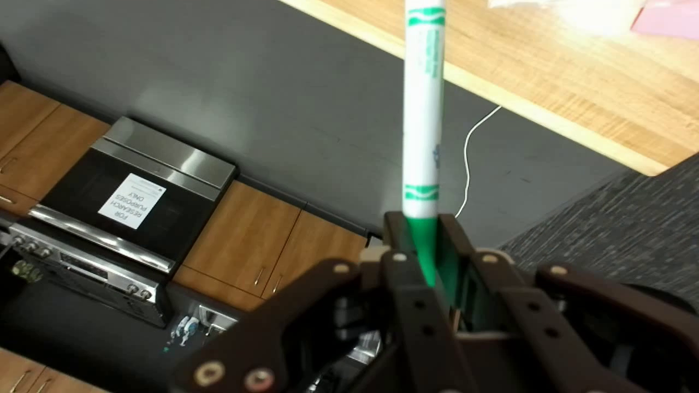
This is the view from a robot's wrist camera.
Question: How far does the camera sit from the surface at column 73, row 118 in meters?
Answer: about 2.3 m

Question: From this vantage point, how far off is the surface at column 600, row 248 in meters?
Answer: about 2.1 m

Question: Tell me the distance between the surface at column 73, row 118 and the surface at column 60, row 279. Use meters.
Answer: about 0.9 m

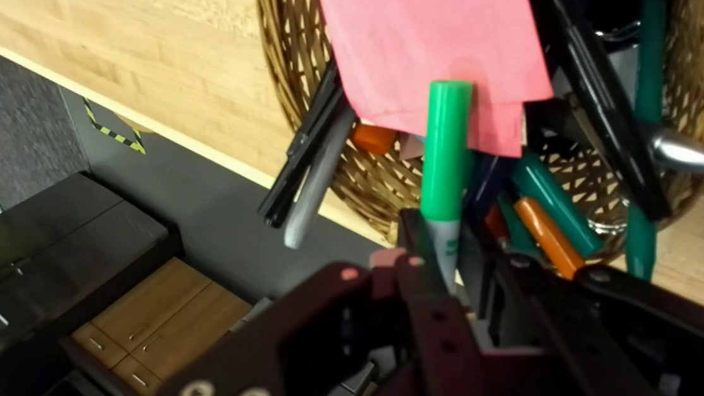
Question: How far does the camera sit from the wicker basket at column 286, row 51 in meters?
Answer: about 0.2 m

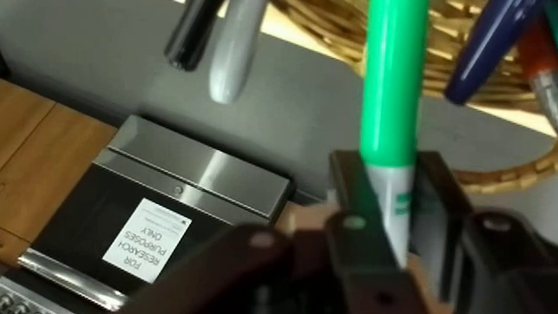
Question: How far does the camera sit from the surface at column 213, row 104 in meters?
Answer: about 2.3 m

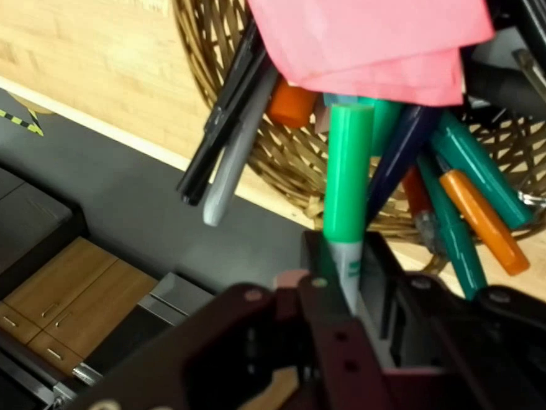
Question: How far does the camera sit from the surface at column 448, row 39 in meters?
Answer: about 0.1 m

